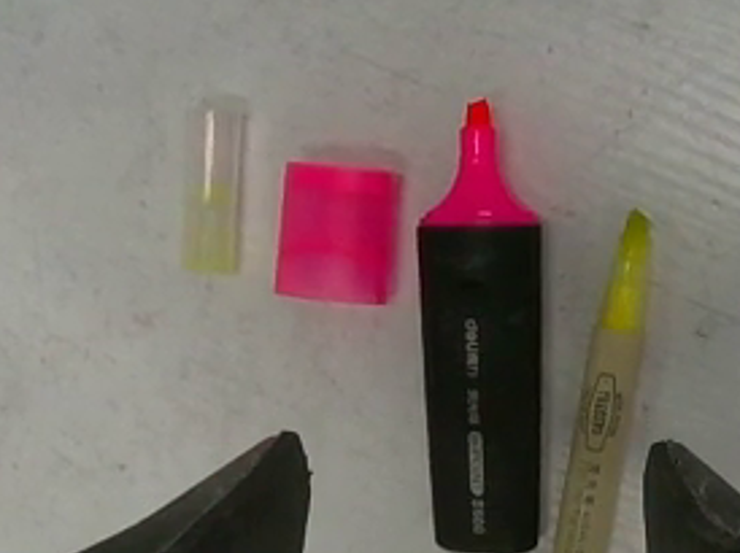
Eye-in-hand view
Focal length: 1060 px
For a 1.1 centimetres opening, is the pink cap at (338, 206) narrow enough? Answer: No.
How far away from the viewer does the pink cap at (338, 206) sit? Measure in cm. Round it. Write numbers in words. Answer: Twenty-three centimetres.
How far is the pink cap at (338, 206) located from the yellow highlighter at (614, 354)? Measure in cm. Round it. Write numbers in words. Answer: Seven centimetres.
